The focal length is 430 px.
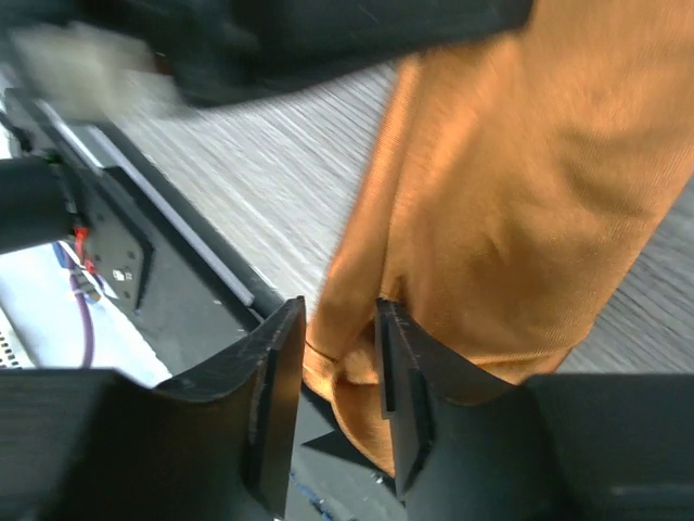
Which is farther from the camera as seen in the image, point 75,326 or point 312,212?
point 75,326

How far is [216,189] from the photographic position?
0.706 ft

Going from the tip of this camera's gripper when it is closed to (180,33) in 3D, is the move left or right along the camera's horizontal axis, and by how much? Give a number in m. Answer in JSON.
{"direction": "left", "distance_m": 0.020}

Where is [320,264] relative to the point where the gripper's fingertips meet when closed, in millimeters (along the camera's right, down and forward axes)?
(-9, -16, 36)

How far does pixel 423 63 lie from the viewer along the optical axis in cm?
12.5

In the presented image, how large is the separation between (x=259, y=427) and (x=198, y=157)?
0.580 ft

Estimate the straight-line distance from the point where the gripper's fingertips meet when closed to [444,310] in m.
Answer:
0.036

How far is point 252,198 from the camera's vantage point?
7.87 inches

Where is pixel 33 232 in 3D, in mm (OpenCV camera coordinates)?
(-210, -18, 279)

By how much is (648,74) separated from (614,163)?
0.067 feet

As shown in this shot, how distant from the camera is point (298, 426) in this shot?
231 millimetres

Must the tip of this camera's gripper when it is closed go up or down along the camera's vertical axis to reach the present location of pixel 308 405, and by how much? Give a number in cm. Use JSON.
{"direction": "down", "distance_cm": 5.7}

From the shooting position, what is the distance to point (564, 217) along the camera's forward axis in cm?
11.4

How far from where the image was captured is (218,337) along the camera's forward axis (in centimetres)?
25.6

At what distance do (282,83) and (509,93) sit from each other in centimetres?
7.5

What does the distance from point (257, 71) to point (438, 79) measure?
0.253 feet

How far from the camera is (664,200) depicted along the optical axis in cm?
10.2

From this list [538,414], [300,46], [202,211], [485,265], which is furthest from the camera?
[202,211]

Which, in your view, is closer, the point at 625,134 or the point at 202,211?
the point at 625,134

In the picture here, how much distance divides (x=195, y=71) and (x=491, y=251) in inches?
3.95

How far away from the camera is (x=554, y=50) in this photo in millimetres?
106

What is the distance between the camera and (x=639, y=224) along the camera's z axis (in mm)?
106

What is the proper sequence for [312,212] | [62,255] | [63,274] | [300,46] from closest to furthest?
[300,46] < [312,212] < [62,255] < [63,274]

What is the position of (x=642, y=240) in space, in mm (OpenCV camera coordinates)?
(75, -5, 107)

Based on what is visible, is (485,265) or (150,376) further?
(150,376)

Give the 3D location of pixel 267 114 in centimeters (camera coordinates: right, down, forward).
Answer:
(-3.4, -6.1, 17.8)

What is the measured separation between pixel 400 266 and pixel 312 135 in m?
0.062
